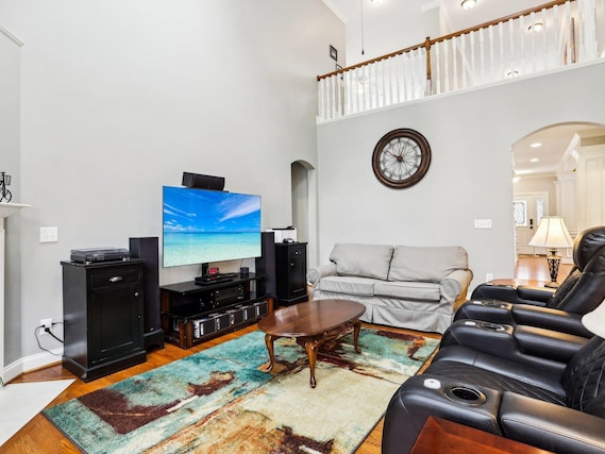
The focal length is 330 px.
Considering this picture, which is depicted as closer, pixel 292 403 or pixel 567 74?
pixel 292 403

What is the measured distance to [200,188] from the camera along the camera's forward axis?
3612 millimetres

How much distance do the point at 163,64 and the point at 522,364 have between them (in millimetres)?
4131

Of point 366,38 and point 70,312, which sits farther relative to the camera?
point 366,38

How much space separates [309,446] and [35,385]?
2.14 meters

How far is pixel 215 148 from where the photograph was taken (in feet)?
13.6

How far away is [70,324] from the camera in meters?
2.66

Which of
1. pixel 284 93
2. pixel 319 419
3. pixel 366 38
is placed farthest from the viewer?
pixel 366 38

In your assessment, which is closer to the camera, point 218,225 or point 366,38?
point 218,225

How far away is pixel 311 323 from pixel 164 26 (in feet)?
11.6

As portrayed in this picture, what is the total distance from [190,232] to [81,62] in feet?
6.01

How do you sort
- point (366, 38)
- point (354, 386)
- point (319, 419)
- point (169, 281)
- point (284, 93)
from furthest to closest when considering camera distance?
1. point (366, 38)
2. point (284, 93)
3. point (169, 281)
4. point (354, 386)
5. point (319, 419)

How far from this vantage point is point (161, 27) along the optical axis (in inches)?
140

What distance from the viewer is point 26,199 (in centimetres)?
259

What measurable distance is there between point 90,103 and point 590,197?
27.5ft

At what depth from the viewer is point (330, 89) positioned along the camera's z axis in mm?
6130

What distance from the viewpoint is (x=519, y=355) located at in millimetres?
1766

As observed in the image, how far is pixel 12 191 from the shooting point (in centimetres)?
250

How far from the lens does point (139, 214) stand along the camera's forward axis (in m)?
3.35

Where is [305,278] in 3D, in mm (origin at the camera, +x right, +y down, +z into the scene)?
(46, 774, 4947)

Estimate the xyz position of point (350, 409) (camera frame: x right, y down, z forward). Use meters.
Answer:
(0.29, 1.13, 2.02)

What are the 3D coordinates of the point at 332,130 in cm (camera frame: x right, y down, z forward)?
(53, -173, 582)

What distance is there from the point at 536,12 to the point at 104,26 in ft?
16.3
